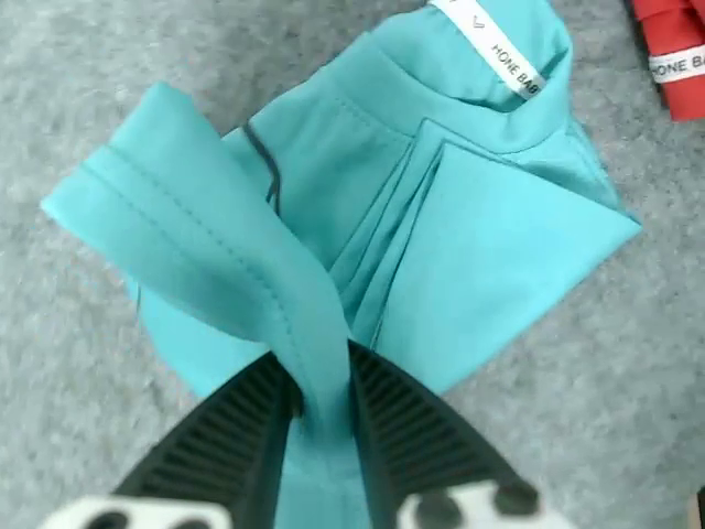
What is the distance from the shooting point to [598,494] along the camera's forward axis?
222mm

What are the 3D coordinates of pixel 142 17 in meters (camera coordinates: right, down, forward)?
(-0.070, -0.085, 0.176)

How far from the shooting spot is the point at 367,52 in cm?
17.9

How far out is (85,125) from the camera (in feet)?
0.62

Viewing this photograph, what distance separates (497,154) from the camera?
0.559ft

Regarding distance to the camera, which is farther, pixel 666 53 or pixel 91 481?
pixel 91 481

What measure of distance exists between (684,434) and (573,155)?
0.13m

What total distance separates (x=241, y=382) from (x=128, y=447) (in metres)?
0.15

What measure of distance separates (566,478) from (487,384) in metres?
0.06

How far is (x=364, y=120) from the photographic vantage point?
17.3 cm

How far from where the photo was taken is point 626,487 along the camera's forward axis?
0.724 feet

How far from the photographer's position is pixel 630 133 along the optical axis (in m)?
0.17

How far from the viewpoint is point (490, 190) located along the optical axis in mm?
167

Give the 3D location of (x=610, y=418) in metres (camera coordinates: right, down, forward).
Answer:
(0.111, 0.066, 0.209)

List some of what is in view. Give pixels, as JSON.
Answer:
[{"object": "hem", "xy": [210, 244]}]

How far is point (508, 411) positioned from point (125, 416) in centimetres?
16.5
